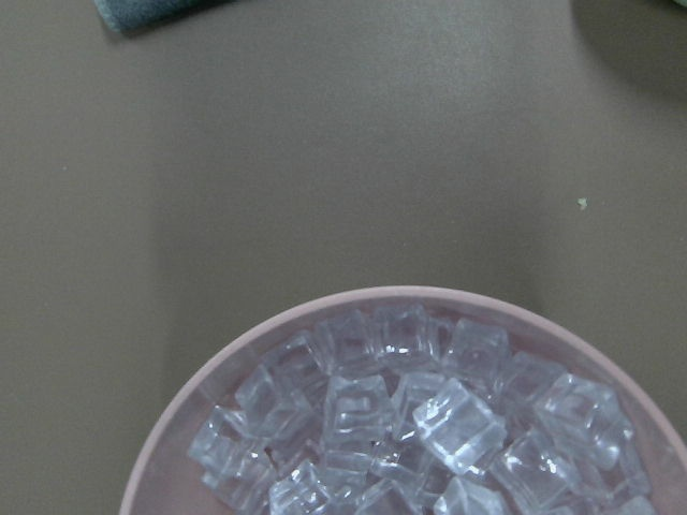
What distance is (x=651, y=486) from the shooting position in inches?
6.73

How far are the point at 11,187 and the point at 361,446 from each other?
0.240m

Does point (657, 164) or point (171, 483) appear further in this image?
point (657, 164)

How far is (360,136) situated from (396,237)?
2.28 inches

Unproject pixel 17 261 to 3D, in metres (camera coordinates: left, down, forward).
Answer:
(0.184, 0.003, 0.278)

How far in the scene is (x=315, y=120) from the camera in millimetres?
270

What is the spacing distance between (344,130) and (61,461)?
23.9 centimetres

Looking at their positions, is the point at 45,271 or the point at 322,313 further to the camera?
the point at 45,271

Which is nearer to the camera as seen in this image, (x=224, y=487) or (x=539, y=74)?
(x=224, y=487)

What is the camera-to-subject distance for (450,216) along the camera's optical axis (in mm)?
263

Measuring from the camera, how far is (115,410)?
271 millimetres

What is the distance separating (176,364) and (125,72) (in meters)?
0.166

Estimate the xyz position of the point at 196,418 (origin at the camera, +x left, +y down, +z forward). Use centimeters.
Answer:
(5.8, 6.4, 19.4)

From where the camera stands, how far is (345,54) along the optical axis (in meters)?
0.270

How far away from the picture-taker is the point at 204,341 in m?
0.269

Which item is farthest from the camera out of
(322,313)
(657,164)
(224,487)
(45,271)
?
(45,271)

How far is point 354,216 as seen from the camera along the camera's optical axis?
26.6 centimetres

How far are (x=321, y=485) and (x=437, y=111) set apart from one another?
19.4 cm

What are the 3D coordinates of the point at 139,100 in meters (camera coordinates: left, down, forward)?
(0.115, -0.087, 0.277)

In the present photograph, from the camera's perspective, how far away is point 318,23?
0.273 m

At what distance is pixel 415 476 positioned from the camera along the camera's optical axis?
8.28 inches

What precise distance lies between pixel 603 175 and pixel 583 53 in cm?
6.6

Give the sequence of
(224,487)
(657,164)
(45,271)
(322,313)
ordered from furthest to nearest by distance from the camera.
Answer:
(45,271) > (657,164) > (224,487) > (322,313)
